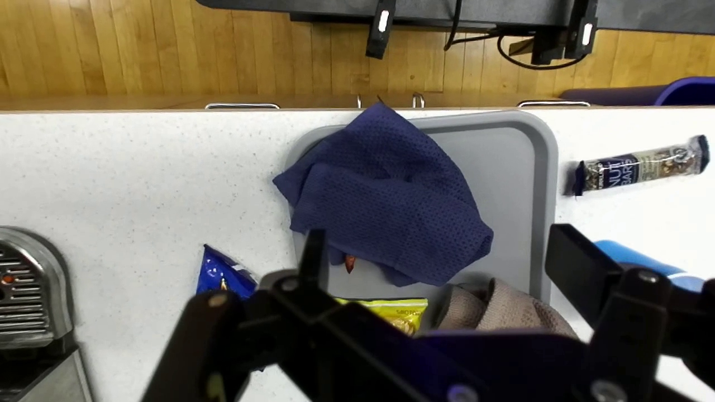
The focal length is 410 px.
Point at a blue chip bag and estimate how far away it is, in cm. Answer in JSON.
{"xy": [224, 274], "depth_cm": 47.0}
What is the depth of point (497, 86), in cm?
132.2
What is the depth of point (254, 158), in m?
0.465
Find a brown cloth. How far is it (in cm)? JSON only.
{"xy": [497, 307], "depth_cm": 43.8}
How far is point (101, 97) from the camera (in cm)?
129.3
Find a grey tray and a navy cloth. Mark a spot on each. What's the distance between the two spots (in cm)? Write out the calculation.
Grey tray: pixel (500, 143), depth ~ 46.1 cm
Navy cloth: pixel (376, 188), depth ~ 42.7 cm
Offset in the image plane ~ 15.1 cm
Depth offset = 46.1 - 42.7 = 3.4 cm
Distance = sqrt(offset in the image plane**2 + depth offset**2) = sqrt(15.1**2 + 3.4**2) = 15.5 cm
